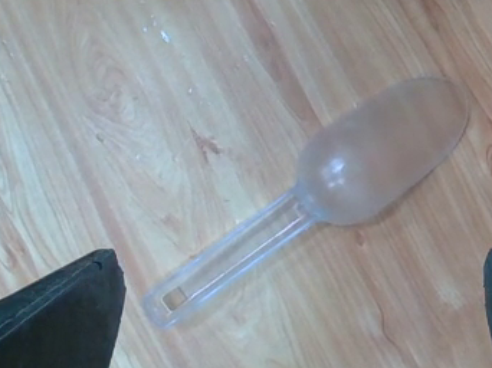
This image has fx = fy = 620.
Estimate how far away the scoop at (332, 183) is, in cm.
38.6
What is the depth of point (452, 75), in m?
0.38
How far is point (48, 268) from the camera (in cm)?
39.2
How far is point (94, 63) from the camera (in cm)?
39.3
